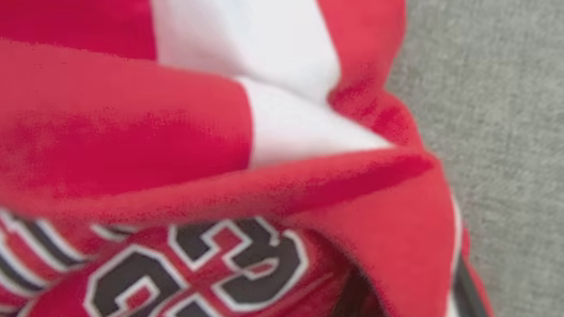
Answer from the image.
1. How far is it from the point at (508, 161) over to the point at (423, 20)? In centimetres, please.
3.3 cm
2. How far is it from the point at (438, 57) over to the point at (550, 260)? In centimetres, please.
4.4 cm
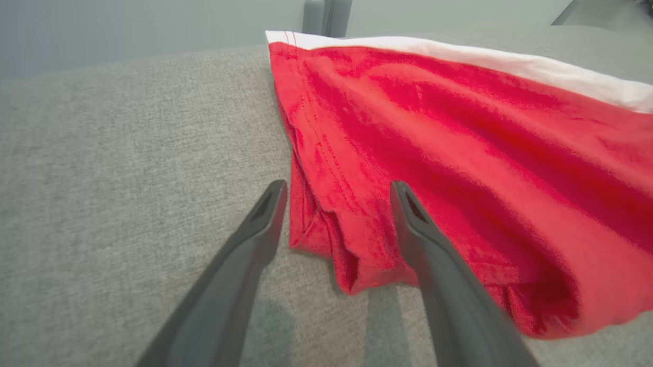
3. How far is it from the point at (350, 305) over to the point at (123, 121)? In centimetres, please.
14.1 cm
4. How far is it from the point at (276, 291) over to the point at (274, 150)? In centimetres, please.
7.1 cm
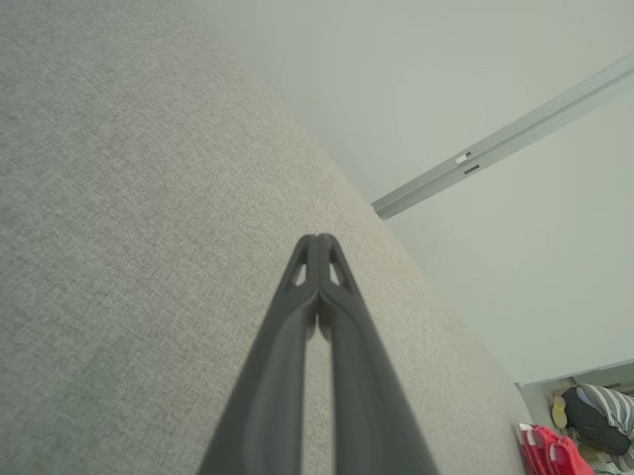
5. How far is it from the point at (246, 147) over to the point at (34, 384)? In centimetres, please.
21.1 cm
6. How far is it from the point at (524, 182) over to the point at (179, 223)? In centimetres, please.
70.1 cm
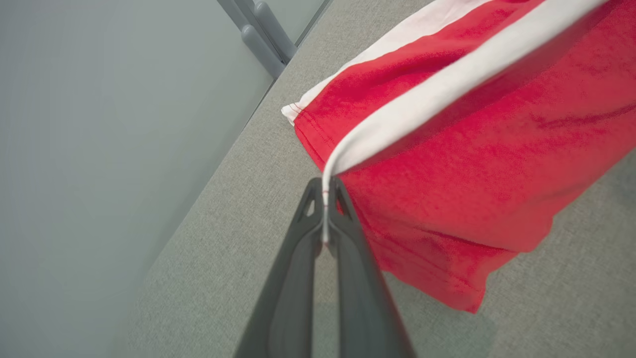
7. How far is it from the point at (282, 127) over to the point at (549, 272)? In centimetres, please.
22.3 cm
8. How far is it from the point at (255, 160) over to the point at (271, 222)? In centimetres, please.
6.0 cm
